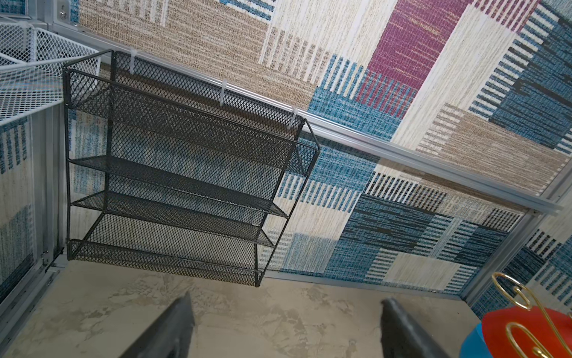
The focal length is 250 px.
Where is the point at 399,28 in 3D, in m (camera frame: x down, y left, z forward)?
(-0.260, -0.210, 0.456)

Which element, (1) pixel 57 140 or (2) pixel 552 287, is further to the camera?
(2) pixel 552 287

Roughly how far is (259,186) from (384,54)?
1.155 ft

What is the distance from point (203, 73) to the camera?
42.7 centimetres

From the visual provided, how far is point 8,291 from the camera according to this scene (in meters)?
0.462

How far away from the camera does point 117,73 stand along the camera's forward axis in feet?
1.276

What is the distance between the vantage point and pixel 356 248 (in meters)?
0.723

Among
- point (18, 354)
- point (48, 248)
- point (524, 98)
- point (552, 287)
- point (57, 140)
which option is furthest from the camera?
point (552, 287)

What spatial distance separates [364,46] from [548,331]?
0.474 meters

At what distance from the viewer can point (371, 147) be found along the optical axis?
52.1cm

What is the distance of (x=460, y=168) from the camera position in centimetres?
65.2

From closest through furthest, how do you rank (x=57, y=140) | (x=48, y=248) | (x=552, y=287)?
(x=57, y=140) → (x=48, y=248) → (x=552, y=287)

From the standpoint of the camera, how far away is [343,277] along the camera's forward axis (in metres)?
0.763

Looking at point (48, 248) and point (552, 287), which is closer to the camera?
point (48, 248)

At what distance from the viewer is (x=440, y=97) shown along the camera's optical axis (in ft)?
1.773

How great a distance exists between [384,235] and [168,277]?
55.7cm

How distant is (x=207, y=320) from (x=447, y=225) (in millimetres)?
687

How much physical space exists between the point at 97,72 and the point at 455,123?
2.283ft

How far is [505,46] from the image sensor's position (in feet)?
1.659

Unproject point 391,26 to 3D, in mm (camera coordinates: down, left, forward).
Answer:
(-261, -193, 452)

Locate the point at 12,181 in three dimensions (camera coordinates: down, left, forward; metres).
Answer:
(0.003, 0.435, 0.402)

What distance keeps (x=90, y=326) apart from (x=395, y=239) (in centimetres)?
71.2

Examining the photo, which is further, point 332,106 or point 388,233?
point 388,233
